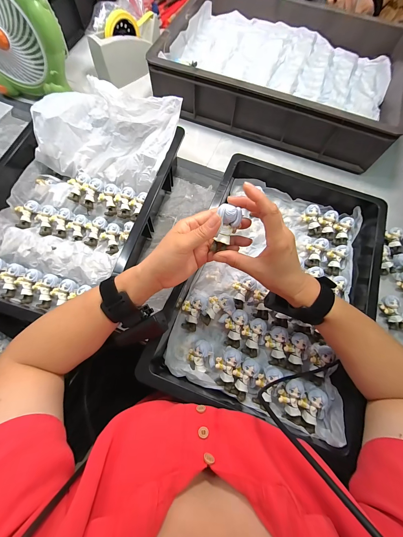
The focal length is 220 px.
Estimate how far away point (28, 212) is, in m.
0.43
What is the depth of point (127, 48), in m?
0.54
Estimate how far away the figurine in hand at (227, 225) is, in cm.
27.9
